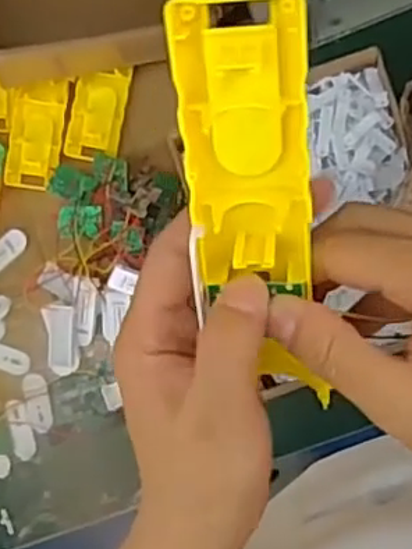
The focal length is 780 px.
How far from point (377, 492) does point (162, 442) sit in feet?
0.637

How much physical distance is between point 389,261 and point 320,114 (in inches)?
12.64

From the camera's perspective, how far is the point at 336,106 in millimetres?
572

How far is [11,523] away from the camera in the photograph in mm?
648

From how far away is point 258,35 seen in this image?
0.807ft

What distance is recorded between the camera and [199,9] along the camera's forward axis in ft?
0.817

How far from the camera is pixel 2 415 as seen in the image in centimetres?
64.8

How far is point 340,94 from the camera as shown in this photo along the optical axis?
0.570 m

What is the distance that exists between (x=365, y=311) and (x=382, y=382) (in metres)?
0.065

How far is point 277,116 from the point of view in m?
0.260

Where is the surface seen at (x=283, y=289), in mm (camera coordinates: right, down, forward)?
(28, 5, 283)

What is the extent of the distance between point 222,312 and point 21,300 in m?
0.402

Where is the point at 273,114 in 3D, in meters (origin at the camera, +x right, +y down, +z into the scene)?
(0.022, -0.053, 0.260)

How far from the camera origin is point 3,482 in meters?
0.649

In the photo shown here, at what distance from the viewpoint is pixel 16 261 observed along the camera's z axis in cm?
64.5

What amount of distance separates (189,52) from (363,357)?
116 mm

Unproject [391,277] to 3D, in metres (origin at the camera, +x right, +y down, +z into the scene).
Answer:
(0.065, 0.001, 0.273)

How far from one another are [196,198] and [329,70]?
0.331 m
